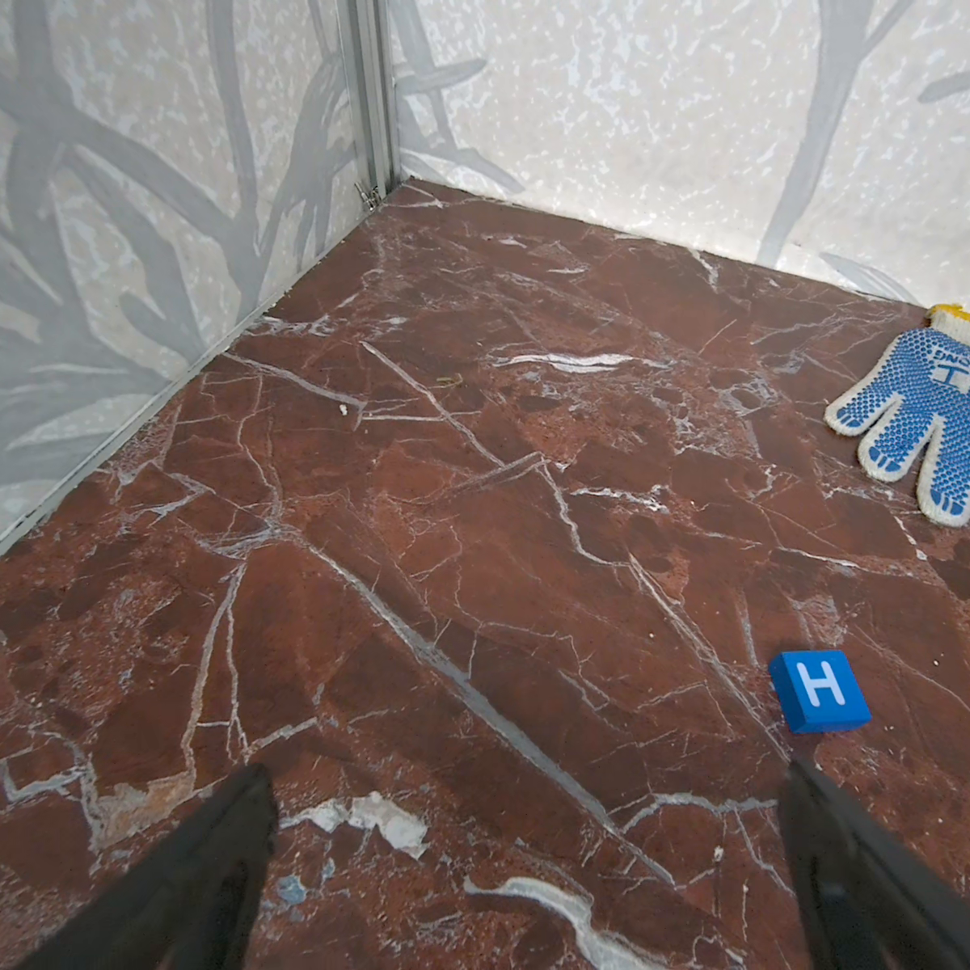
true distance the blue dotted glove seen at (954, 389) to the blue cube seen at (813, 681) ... 11 inches
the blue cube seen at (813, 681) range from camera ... 9 inches
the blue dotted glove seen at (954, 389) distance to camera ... 15 inches
